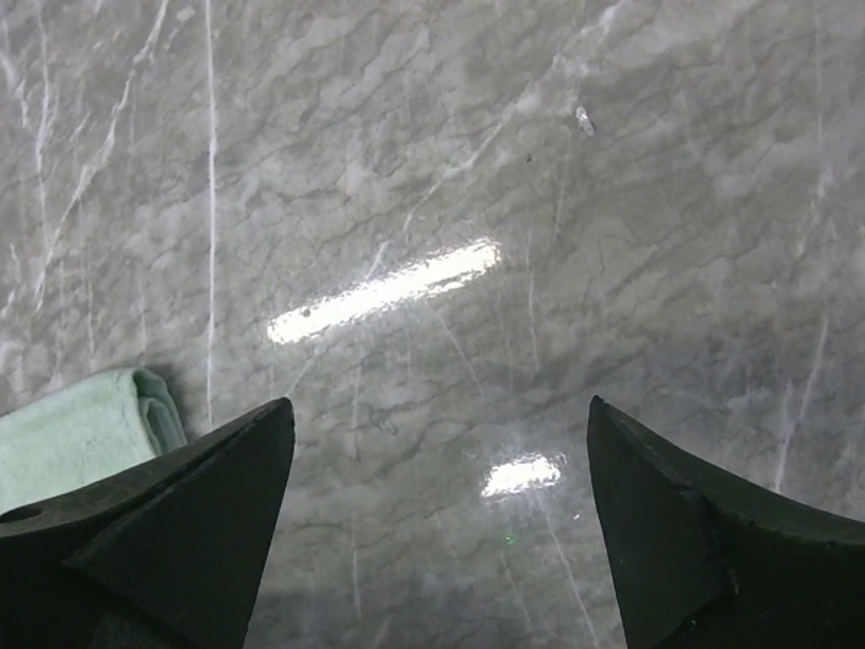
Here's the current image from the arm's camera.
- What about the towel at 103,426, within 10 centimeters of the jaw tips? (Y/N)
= N
